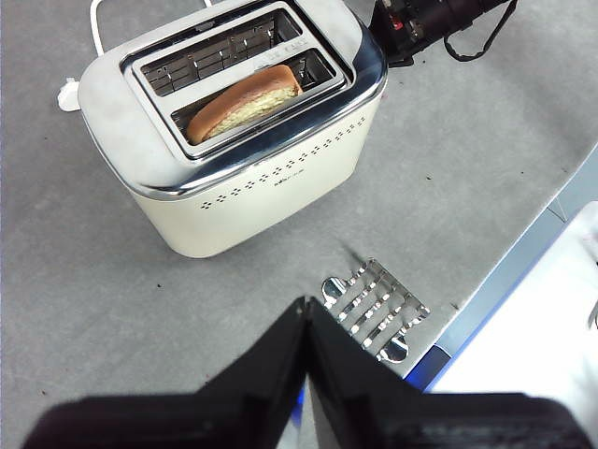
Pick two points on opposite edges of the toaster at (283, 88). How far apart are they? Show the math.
True size ≈ 24.3 cm
Edges: (117, 176), (375, 41)
Size in the image = √((375 − 117)² + (176 − 41)²) = 291 px
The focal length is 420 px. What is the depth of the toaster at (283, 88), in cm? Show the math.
Distance from the camera = focal length × true size / size in the image = 420 × 24.3 / 291 = 35.1 cm
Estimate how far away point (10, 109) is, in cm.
52.6
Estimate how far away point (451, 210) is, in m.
0.522
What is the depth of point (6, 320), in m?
0.438
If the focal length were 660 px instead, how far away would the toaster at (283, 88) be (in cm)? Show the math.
Distance from the camera = focal length × true size / size in the image = 660 × 24.3 / 291 = 55.1 cm
